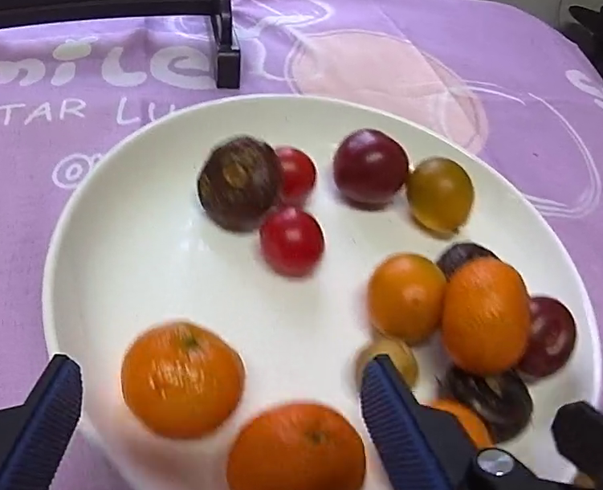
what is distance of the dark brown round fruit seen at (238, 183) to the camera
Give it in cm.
roughly 22.9 cm
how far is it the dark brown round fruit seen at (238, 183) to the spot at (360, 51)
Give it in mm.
roughly 217 mm
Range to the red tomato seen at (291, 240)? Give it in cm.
roughly 21.7 cm
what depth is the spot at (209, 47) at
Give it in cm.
roughly 37.0 cm
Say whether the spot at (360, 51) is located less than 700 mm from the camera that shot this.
yes
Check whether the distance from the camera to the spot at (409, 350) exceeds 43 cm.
no
